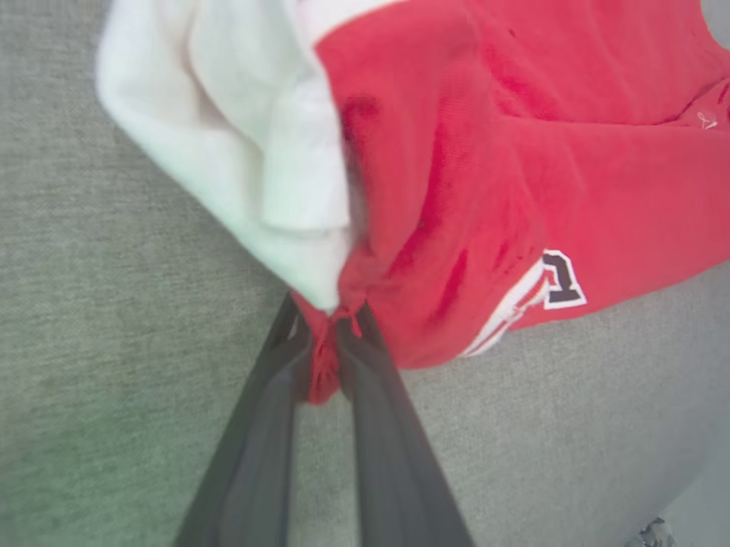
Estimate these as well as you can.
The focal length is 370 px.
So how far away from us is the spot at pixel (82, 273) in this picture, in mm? Approx. 91 millimeters.
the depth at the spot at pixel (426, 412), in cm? Approx. 13.6 centimeters.
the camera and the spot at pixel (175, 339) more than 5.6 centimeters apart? Yes.
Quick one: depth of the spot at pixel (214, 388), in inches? Approx. 4.1 inches.
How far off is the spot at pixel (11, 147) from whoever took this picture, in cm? Approx. 8.5 centimeters.
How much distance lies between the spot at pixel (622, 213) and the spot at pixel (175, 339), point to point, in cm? Approx. 20.0 centimeters.
